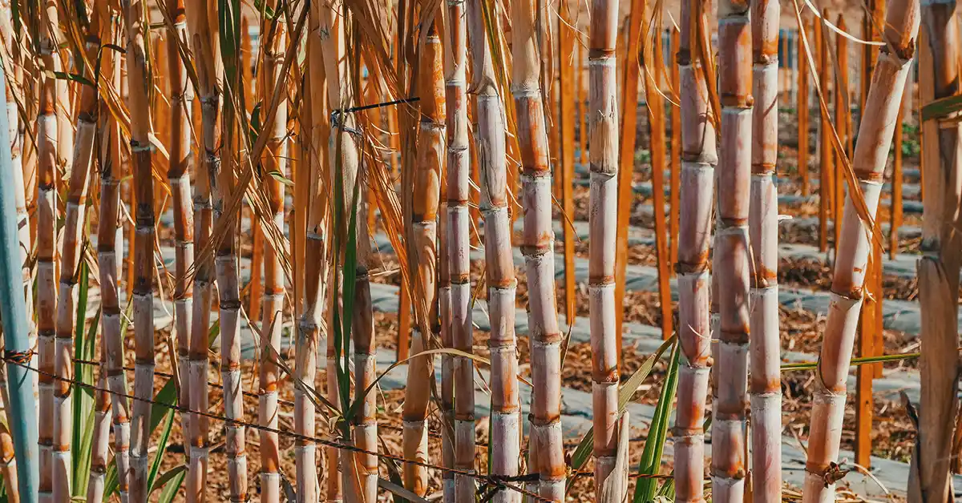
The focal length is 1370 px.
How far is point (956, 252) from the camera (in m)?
1.37
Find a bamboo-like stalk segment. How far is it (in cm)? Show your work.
Position in the image: (425, 255)
Opposite edges: (418, 493), (437, 17)
Size in pixels = √((437 - 418)² + (493 - 17)²) = 476 px
Physical size ≈ 65.6 cm
Depth = focal length × physical size / size in pixels = 1370 × 65.6 / 476 = 188.8 cm
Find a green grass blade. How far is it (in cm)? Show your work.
Position in the image: (621, 403)
Opposite edges: (567, 482), (672, 336)
Size in pixels = √((672 - 567)² + (482 - 336)²) = 180 px
Physical size ≈ 25.9 cm
Depth = focal length × physical size / size in pixels = 1370 × 25.9 / 180 = 197.1 cm
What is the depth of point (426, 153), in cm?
185.3
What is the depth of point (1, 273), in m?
2.19
